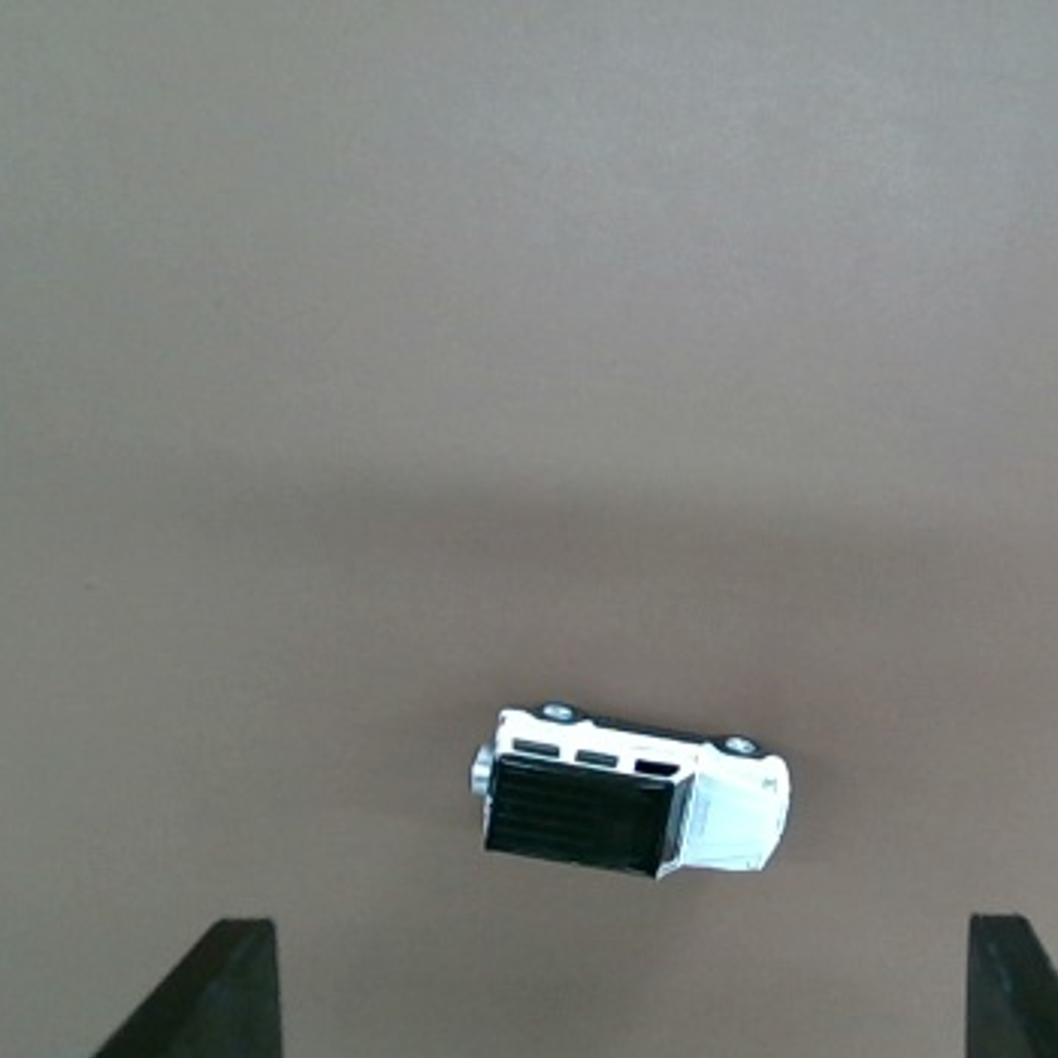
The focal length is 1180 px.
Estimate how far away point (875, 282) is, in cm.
47.4
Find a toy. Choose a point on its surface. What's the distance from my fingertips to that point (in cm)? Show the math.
Where the fingertips would meet: pixel (625, 939), depth ≈ 16.4 cm
Toy: pixel (630, 796), depth ≈ 46.3 cm
Forward = object depth - fingertip depth = 46.3 - 16.4 = 29.9 cm
Right of the fingertips ≈ -1.7 cm
Down from the fingertips ≈ 5.6 cm
Total distance = √(forward² + right² + down²) = √(29.9² + (-1.7)² + 5.6²) = 30.5 cm
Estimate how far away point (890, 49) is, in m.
0.458
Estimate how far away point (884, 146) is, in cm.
46.5
